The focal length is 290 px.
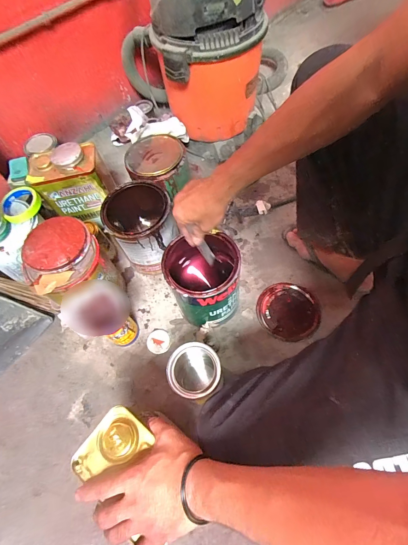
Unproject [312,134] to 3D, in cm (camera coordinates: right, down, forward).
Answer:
(13.7, -17.4, 36.4)

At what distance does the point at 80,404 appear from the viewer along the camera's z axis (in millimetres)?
652

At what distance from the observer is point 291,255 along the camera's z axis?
0.82m

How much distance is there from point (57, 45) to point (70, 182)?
46.5 centimetres

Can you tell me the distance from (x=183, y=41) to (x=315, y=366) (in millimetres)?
768

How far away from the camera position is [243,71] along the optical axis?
30.55 inches

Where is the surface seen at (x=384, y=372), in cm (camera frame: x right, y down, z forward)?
(22.1, 12.3, 35.5)

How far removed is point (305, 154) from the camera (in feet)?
1.31

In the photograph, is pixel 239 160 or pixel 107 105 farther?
pixel 107 105

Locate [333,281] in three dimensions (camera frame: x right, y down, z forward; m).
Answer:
(0.333, 0.022, 0.746)

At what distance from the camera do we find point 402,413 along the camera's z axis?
1.058 feet

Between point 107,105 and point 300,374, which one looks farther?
point 107,105

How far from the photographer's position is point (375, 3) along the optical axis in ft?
4.20

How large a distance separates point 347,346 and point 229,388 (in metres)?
0.18

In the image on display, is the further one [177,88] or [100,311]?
[177,88]

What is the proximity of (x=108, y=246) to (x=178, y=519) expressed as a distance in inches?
24.42

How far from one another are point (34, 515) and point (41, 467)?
0.252 ft

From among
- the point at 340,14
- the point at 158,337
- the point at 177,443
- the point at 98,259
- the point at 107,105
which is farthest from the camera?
the point at 340,14

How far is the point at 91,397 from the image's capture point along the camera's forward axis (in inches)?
26.07

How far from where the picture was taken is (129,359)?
706 millimetres

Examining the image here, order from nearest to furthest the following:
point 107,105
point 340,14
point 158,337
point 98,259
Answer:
point 98,259 → point 158,337 → point 107,105 → point 340,14

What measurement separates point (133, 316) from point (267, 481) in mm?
556

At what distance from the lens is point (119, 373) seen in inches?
27.15
